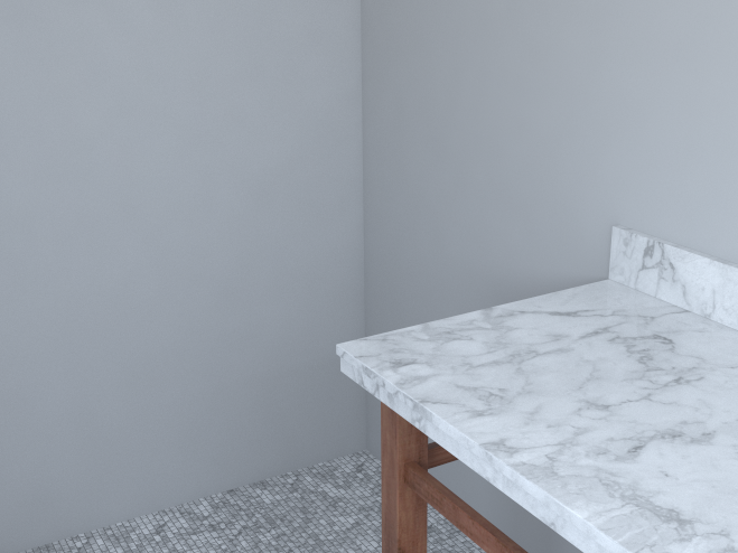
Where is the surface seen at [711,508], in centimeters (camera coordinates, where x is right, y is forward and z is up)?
(41, 122, -28)

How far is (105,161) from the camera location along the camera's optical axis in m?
2.42

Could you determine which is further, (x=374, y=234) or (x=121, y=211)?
(x=374, y=234)

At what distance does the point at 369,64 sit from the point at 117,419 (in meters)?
1.17

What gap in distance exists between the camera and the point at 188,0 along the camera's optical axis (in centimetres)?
241

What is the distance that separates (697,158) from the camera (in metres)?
1.78

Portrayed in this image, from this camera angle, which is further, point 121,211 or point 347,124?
point 347,124

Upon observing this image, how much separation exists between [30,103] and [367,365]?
1.17 m

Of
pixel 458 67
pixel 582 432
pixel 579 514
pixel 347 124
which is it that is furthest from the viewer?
pixel 347 124

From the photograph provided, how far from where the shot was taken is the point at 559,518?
4.11 ft

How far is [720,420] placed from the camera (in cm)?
144

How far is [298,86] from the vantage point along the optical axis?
8.64 feet

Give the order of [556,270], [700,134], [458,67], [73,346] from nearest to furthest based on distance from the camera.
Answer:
[700,134]
[556,270]
[458,67]
[73,346]

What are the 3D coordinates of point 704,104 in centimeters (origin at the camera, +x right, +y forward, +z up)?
(58, 174, 30)

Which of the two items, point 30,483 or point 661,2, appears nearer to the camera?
point 661,2

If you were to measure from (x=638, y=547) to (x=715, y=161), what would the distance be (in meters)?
0.83

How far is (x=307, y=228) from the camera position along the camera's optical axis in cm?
277

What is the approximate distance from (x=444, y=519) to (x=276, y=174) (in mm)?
1053

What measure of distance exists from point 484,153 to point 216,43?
29.0 inches

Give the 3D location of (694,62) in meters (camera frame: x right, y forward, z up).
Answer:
(0.56, 1.74, 0.37)

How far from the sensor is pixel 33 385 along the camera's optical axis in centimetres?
249

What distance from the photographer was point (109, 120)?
2.40 meters

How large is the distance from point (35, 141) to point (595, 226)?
1.30 meters
